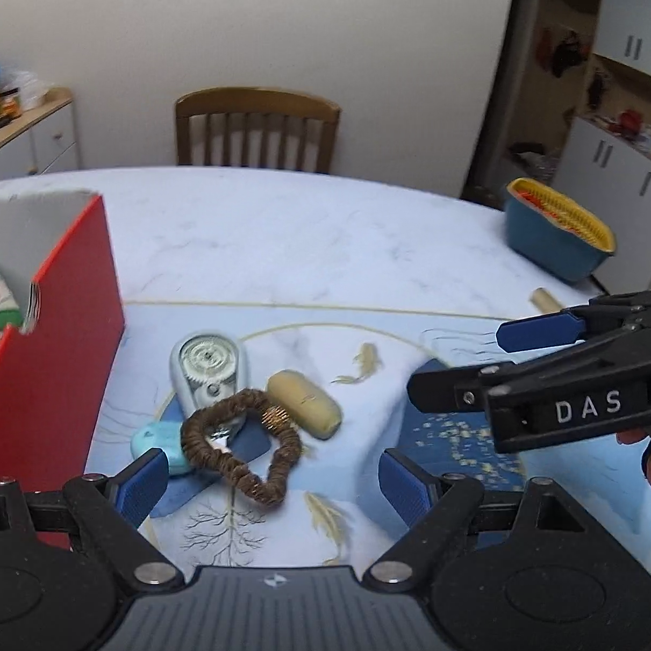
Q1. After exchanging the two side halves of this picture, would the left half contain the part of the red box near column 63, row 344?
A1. no

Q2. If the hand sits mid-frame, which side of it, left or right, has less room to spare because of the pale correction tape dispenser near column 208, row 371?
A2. left

